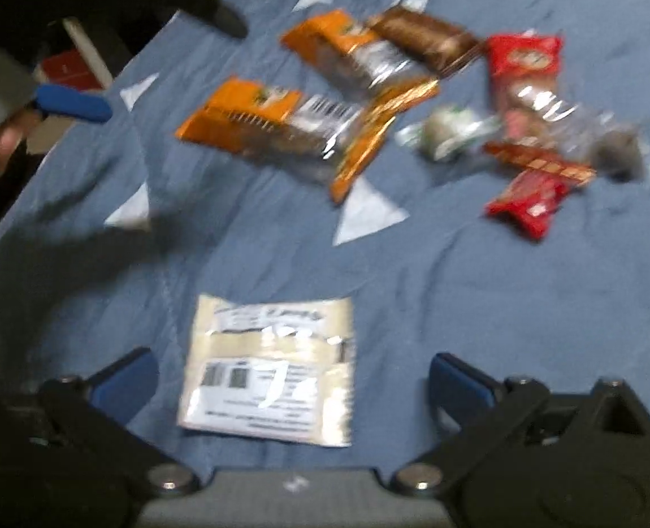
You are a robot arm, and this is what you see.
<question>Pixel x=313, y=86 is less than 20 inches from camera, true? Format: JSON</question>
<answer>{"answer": true}</answer>
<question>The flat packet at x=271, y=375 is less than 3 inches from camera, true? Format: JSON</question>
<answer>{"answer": false}</answer>
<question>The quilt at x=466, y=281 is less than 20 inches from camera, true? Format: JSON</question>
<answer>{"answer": true}</answer>
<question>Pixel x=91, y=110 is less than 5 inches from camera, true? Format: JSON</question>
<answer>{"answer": false}</answer>
